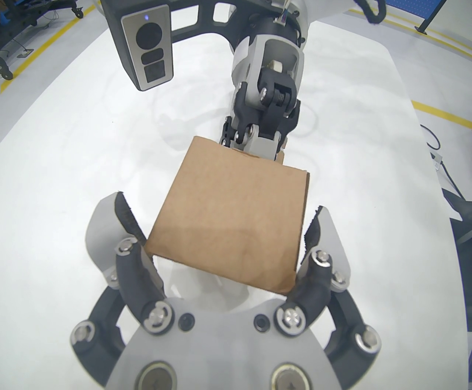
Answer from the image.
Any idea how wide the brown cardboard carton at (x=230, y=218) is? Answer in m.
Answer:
0.084 m.
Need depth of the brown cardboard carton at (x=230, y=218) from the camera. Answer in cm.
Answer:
10.5 cm.
